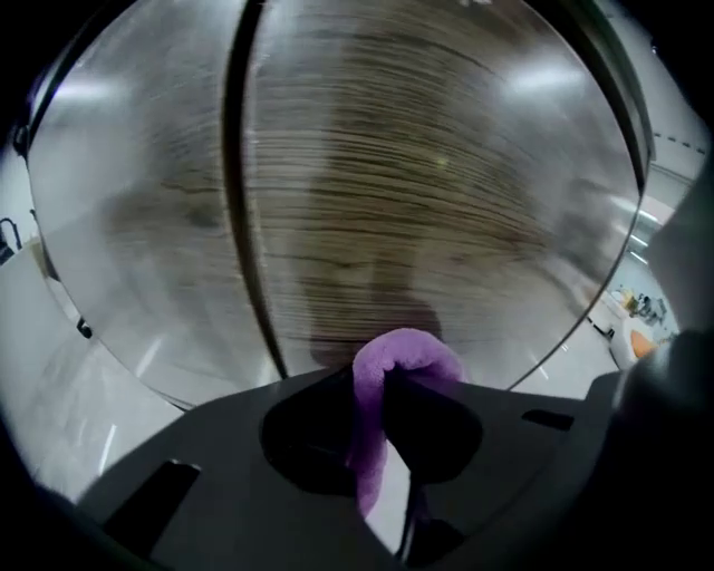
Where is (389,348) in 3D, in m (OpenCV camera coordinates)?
(0.016, 0.034, 0.085)

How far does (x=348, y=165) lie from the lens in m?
0.05

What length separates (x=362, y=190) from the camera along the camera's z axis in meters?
0.05

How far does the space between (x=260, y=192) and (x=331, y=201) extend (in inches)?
1.12

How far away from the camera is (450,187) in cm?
6.6

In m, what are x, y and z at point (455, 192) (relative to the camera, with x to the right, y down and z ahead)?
(0.044, -0.042, 0.066)

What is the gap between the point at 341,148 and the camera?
45 millimetres

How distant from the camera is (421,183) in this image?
0.07 m

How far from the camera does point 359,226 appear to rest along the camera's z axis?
6.1 centimetres

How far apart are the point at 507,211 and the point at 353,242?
7.1cm

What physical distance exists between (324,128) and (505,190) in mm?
74

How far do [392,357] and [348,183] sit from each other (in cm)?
8.2

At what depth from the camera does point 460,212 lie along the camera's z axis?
0.07 m

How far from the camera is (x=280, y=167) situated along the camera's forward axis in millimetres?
58

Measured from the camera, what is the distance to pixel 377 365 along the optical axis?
0.08 metres

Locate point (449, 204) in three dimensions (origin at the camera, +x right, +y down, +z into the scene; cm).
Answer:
(4.2, -3.7, 7.0)
